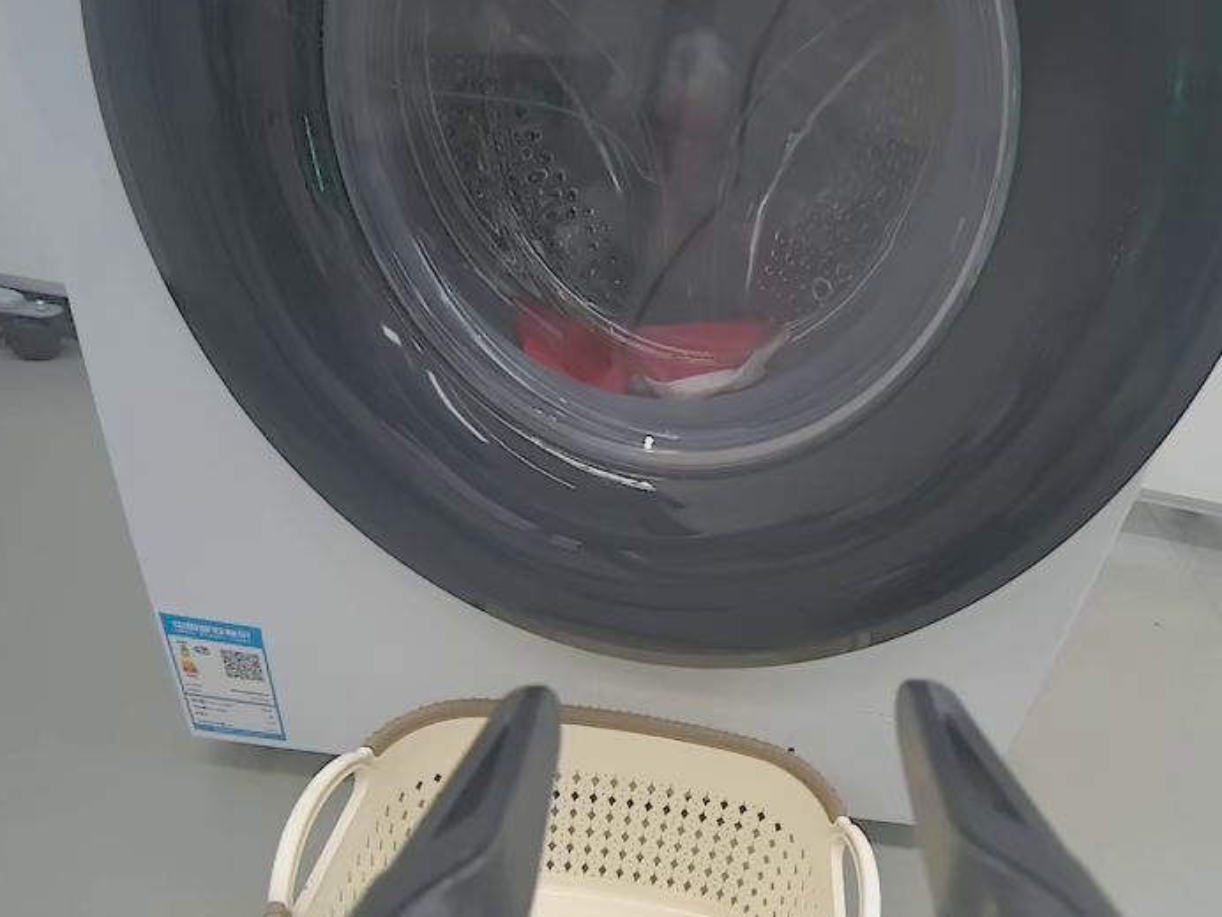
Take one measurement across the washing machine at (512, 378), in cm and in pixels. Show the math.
True size ≈ 49.1 cm
Endpoints: (90, 378), (1203, 378)
Size in pixels = 1203 − 90 = 1113 px
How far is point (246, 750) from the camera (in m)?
0.581
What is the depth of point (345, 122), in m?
0.355
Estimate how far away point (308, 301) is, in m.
0.369
